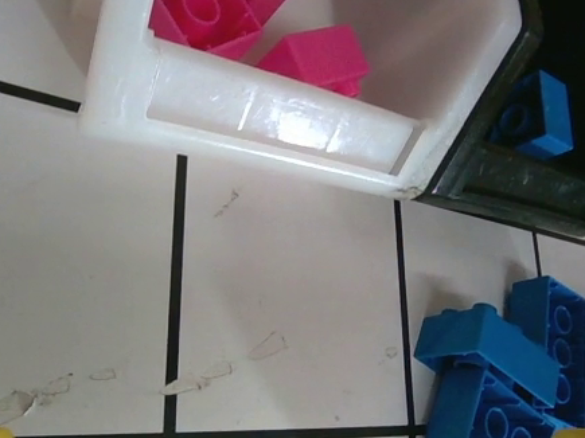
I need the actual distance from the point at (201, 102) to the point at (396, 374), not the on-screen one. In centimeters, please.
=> Around 12.9 centimeters
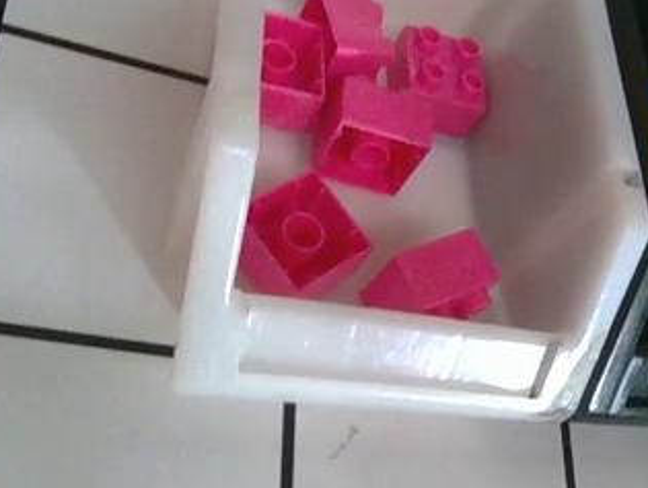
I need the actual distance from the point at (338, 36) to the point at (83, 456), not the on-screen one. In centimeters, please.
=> Around 15.2 centimeters
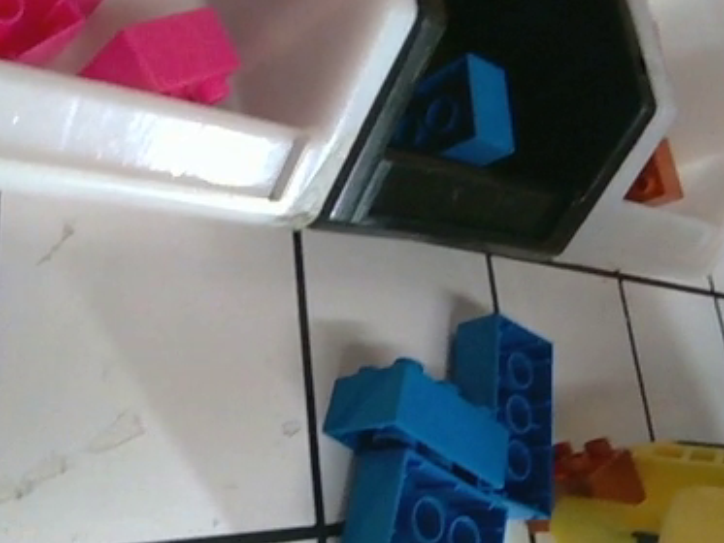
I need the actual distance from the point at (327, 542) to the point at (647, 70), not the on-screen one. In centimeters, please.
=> Around 19.3 centimeters
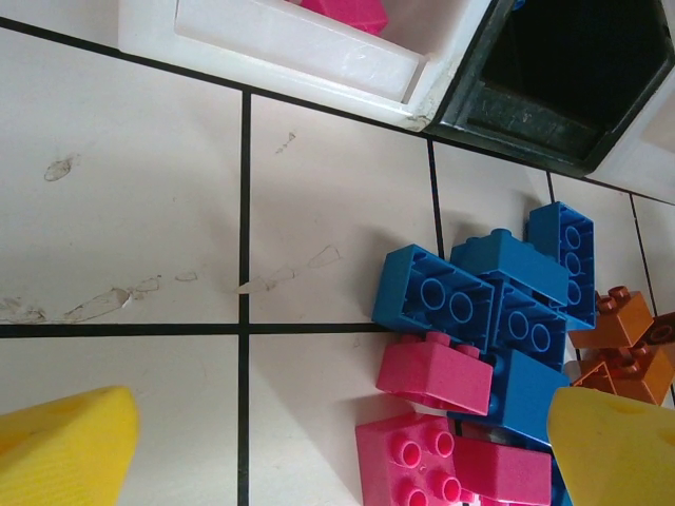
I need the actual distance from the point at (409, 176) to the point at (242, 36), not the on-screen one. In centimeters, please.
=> Around 10.4 centimeters
